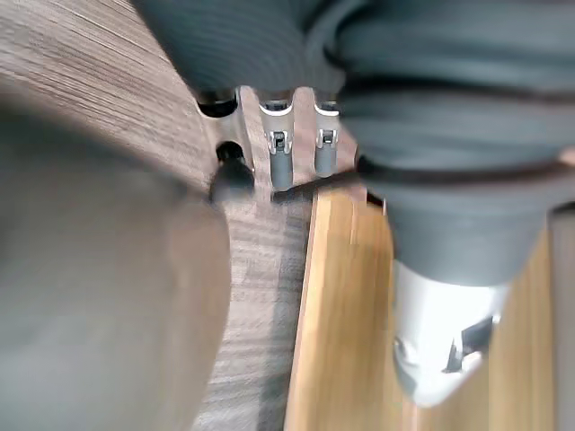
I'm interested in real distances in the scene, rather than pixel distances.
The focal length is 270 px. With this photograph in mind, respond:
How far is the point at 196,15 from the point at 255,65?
0.054 ft

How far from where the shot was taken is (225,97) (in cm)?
10.0

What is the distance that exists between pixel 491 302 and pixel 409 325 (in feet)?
0.06

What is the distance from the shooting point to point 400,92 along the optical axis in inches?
1.89

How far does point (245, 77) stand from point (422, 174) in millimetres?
52

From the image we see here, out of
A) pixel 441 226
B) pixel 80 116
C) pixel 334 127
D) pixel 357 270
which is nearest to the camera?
pixel 441 226

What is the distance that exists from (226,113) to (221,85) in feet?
0.12

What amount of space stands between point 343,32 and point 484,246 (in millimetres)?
47

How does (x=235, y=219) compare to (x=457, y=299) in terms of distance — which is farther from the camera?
(x=235, y=219)

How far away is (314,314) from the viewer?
39.8 centimetres

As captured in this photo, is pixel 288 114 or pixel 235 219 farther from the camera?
pixel 235 219

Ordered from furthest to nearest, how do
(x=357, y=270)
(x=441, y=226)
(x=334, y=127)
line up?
(x=357, y=270)
(x=334, y=127)
(x=441, y=226)

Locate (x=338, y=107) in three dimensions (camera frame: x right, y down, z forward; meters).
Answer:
(0.010, -0.026, 0.062)

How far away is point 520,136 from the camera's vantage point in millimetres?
45

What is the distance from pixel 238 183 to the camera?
0.404 feet

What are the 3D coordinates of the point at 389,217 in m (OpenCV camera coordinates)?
(0.021, -0.001, 0.061)

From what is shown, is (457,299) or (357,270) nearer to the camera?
(457,299)

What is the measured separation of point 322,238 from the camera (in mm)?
411

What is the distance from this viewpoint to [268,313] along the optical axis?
45.6 cm

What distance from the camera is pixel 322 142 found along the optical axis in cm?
14.5

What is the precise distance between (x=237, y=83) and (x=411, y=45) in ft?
0.16

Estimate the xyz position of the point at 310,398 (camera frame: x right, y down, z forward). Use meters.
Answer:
(0.020, 0.245, 0.382)

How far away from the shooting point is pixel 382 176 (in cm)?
5.7
